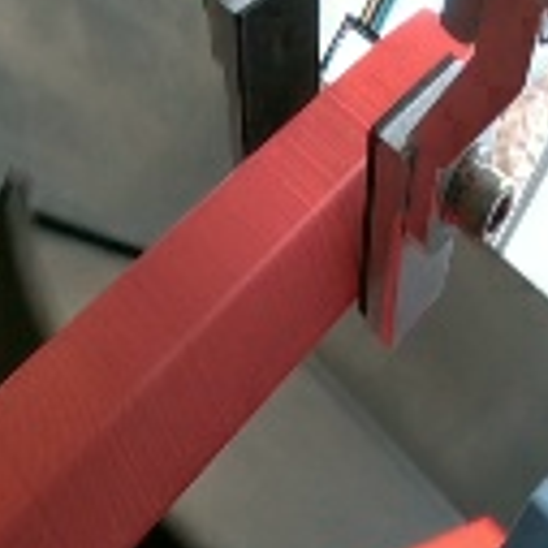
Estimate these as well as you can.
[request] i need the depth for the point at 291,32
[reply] 0.143 m
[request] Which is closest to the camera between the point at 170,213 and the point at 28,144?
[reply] The point at 28,144
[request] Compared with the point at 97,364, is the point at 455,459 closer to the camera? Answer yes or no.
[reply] No
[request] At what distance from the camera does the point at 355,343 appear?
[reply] 0.574 m
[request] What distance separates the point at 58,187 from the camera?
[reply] 0.415 m
